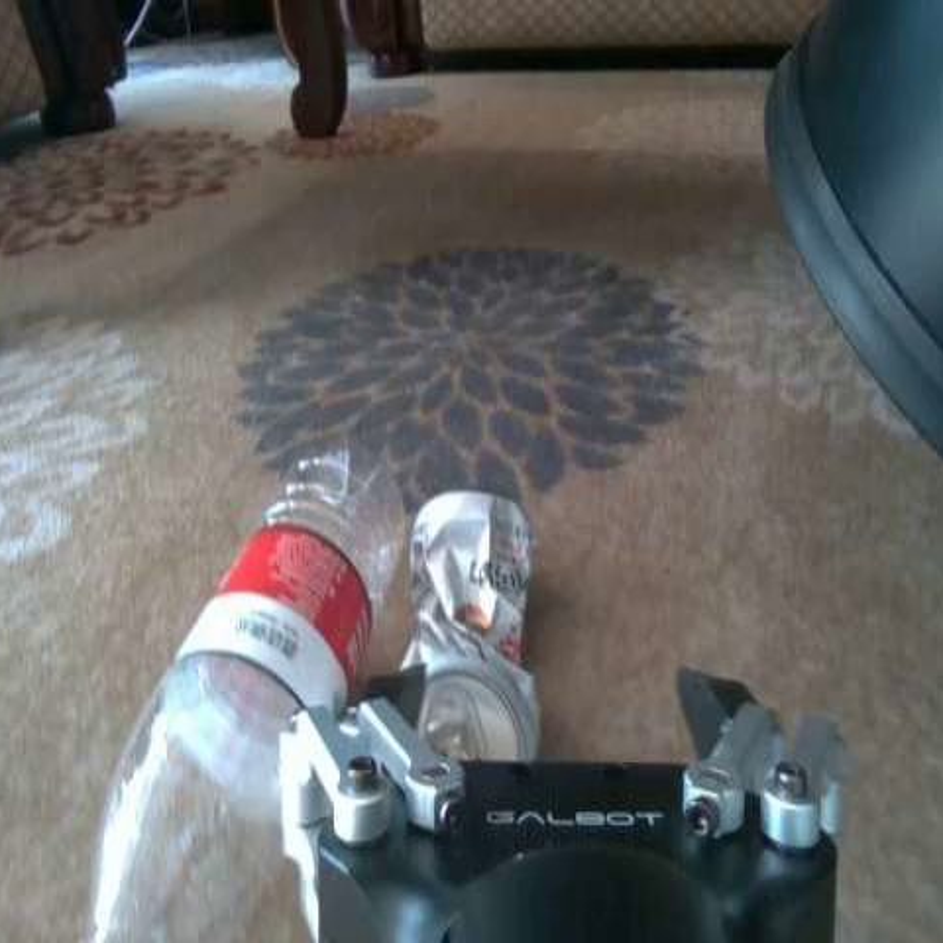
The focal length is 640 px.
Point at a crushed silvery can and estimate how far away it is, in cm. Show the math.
Location: (470, 545)
Endpoints: (414, 628), (524, 624)
Size in the image = √((524 - 414)² + (628 - 624)²) = 110 px
Physical size ≈ 4.7 cm
Depth = focal length × physical size / size in the image = 640 × 4.7 / 110 = 27.3 cm
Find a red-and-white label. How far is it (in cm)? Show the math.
Location: (291, 610)
Endpoints: (268, 669), (317, 536)
Size in the image = √((317 - 268)² + (669 - 536)²) = 142 px
Physical size ≈ 5.0 cm
Depth = focal length × physical size / size in the image = 640 × 5.0 / 142 = 22.5 cm
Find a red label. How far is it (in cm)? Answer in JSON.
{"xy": [287, 564], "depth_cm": 24.6}
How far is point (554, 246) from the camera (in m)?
0.672
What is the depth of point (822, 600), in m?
0.315
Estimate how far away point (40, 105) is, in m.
1.136
